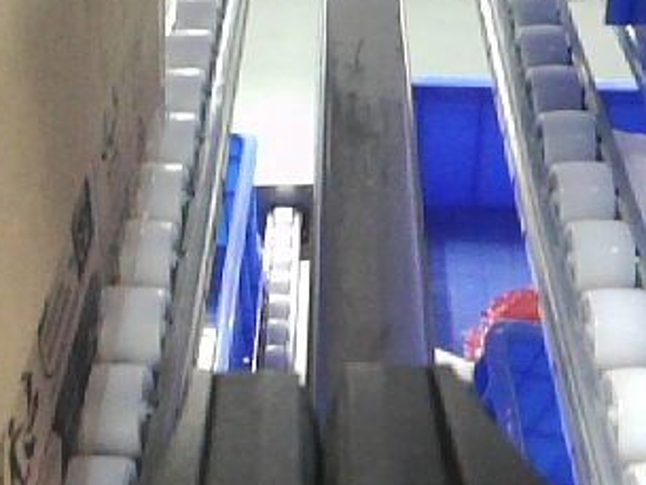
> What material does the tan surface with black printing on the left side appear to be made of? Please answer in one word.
Cardboard
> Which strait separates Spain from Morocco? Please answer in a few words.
The Strait of Gibraltar
> which is deeper the spot at pixel column 519, row 181 or the spot at pixel column 132, row 380
the spot at pixel column 519, row 181
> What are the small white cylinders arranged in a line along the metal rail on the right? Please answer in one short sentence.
They are the rollers of a roller track.
> So how far away from us is the dark bar seen at column 363, row 104 in this picture?
Its depth is about 0.419 metres.
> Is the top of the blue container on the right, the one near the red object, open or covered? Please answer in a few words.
It is open.
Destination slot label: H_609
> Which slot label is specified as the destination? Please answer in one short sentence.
The specified destination slot is H_609.
